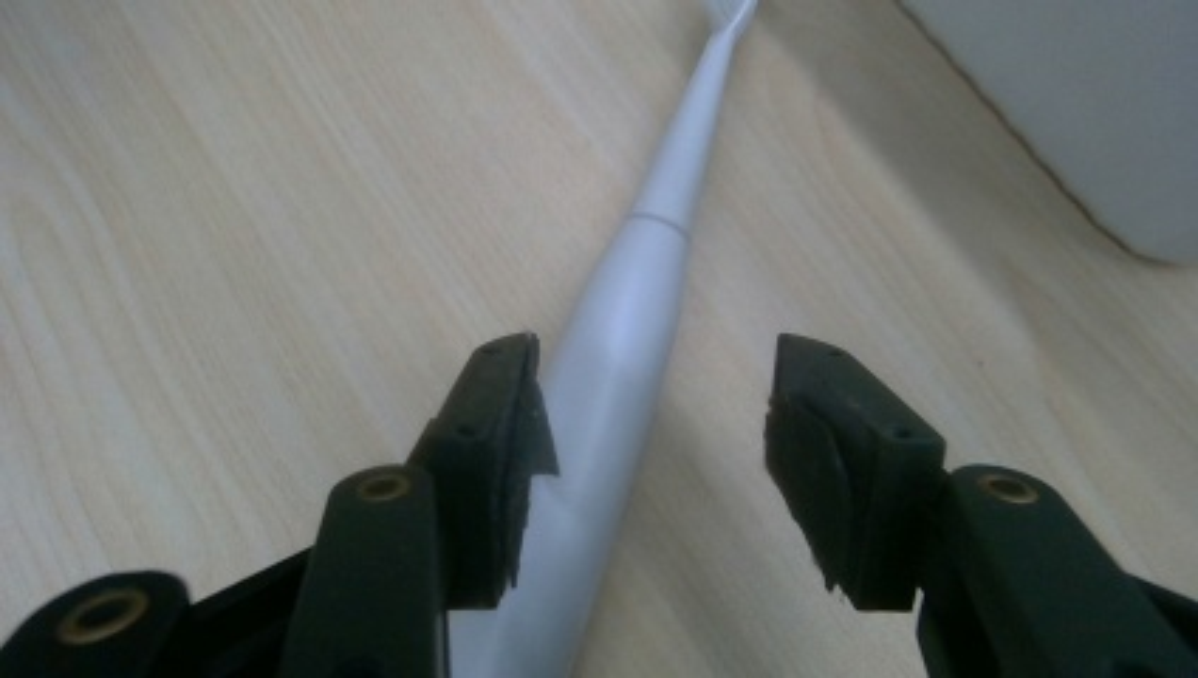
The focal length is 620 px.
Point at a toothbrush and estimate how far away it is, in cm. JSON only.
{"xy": [518, 642], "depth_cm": 9.9}
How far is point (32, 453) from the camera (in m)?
0.14
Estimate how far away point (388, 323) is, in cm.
14.6
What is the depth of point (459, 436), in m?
0.07
